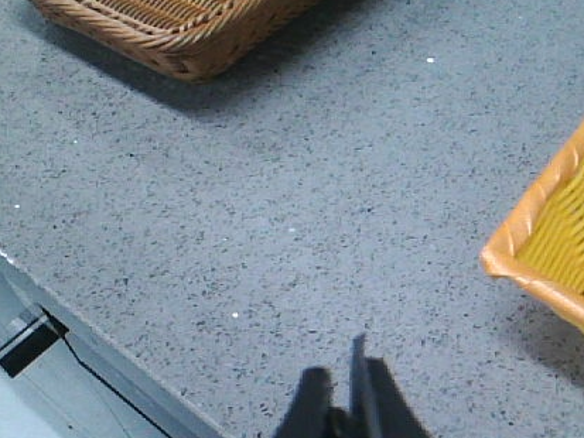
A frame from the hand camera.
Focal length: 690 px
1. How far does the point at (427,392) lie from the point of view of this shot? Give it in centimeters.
32.4 centimeters.
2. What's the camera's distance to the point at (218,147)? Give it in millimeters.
452 millimeters.
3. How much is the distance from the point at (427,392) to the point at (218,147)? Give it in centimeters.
21.2 centimeters.
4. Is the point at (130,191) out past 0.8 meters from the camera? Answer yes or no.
No.
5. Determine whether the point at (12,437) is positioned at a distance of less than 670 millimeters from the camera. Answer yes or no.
No.
